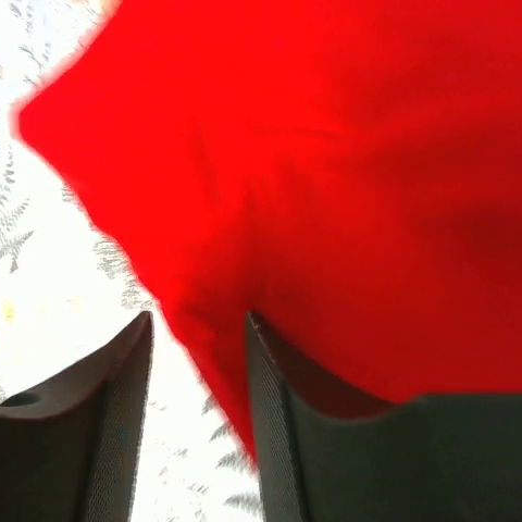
Operator: The floral table cloth at (19, 288) doesn't move, so does the red cloth at (323, 165) have to travel farther from the camera or closer to the camera to get to it?
Robot: farther
Operator: In the wrist camera image, does the red cloth at (323, 165) need to be moved right or left to be at the floral table cloth at (19, 288)?
Robot: left
Operator: To get the red cloth at (323, 165) onto the floral table cloth at (19, 288), is the required image direction down or up?
Robot: down
